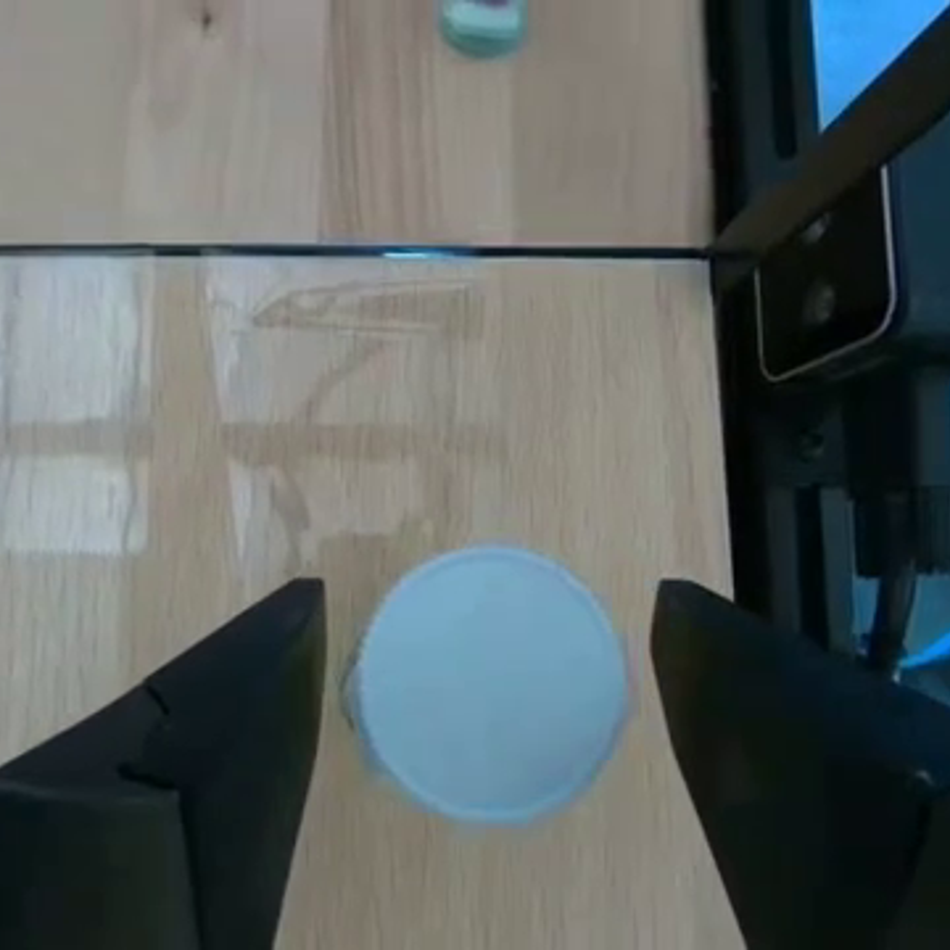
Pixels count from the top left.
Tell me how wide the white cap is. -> 26 mm
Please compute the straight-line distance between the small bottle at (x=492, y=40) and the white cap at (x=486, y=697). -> 188 mm
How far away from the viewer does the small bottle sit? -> 216 mm
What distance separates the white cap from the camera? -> 83 mm
